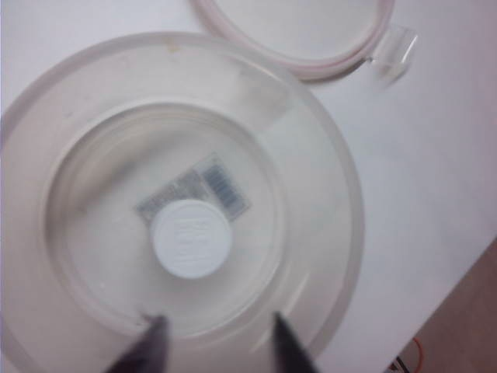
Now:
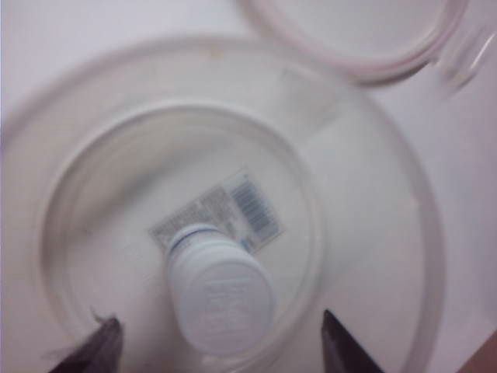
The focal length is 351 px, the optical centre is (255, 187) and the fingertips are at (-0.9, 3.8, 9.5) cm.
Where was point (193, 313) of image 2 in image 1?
[166, 245]
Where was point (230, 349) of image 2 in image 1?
[197, 273]
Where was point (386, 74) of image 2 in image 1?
[326, 73]
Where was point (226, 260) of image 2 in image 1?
[190, 204]
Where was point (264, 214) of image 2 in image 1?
[232, 192]
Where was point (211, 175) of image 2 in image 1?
[185, 160]
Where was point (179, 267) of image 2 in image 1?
[156, 218]
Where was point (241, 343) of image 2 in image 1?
[206, 269]
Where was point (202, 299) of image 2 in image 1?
[172, 234]
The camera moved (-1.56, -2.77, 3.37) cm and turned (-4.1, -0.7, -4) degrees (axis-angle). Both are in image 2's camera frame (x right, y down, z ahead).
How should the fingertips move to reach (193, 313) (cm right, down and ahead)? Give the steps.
In image 1: (166, 245)
Lens distortion: small
Without the rotation = (166, 245) rotated by (4.1, 0.7, 4) degrees = (168, 213)
Shift in y = 213 - 313 = -100 px
Pixels from centre = 213 - 187 = 26 px
Depth = (focal length · move down - pixels from centre · move ahead) / shift = (351 · (-2.77) - 26 · 3.37) / (-100) = (-972.27 - 87.62) / (-100) = -1059.89 / (-100) = 10.6 cm
Right of the camera = (x - centre x) · depth / focal length = (193 - 255) · 10.6 / 351 = -1.9 cm
Down from the camera = (y - centre y) · depth / focal length = (313 - 187) · 10.6 / 351 = 3.8 cm
From the fingertips = (right, down, depth) - fingertips = (-1.9, 3.8, 10.6) - (-0.9, 3.8, 9.5) = (-1.0, 0.0, 1.1) cm
Is that point where the fingertips would close? maybe
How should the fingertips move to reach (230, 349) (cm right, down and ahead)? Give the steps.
In image 1: (197, 273)
Lens distortion: small
Without the rotation = (197, 273) rotated by (4.1, 0.7, 4) degrees = (197, 243)
Shift in y = 243 - 349 = -106 px
Pixels from centre = 243 - 187 = 56 px
Depth = (focal length · move down - pixels from centre · move ahead) / shift = (351 · (-2.77) - 56 · 3.37) / (-106) = (-972.27 - 188.72) / (-106) = -1160.99 / (-106) = 11.0 cm
Right of the camera = (x - centre x) · depth / focal length = (230 - 255) · 11.0 / 351 = -0.8 cm
Down from the camera = (y - centre y) · depth / focal length = (349 - 187) · 11.0 / 351 = 5.1 cm
From the fingertips = (right, down, depth) - fingertips = (-0.8, 5.1, 11.0) - (-0.9, 3.8, 9.5) = (0.1, 1.3, 1.5) cm
Is that point where the fingertips would close? maybe
